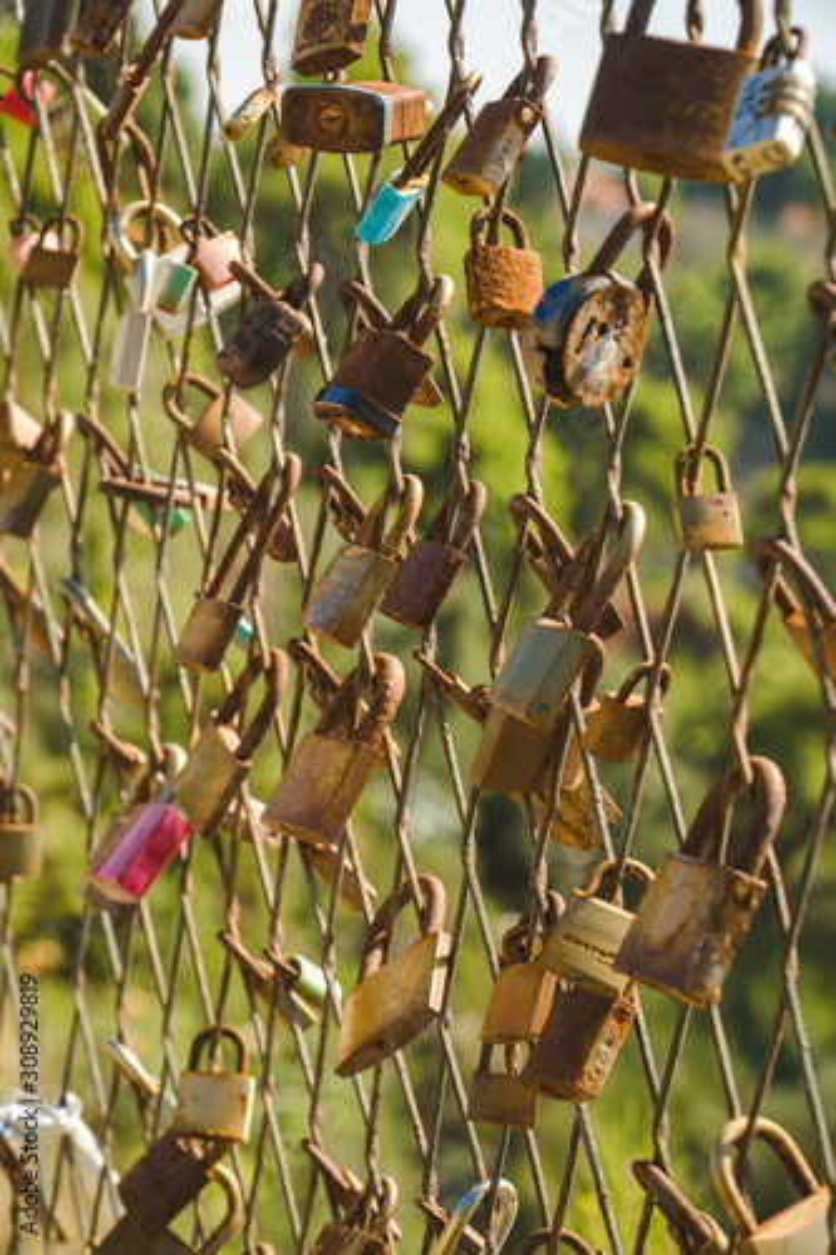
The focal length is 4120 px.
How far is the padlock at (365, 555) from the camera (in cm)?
162.5
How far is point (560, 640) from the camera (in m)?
1.512
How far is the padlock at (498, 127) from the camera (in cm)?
155.3
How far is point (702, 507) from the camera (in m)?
1.479
